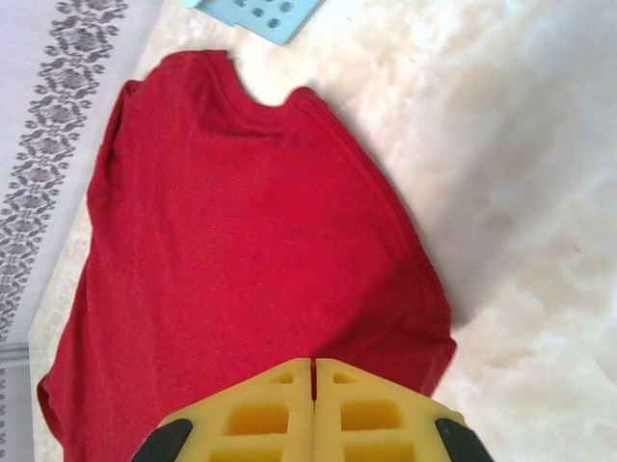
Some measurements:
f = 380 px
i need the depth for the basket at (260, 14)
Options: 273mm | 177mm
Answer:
273mm
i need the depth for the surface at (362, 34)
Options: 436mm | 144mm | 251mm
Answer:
251mm
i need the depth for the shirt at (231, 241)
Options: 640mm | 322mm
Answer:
322mm
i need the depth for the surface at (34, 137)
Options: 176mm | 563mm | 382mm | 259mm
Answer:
563mm
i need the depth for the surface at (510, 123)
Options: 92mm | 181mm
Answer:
181mm
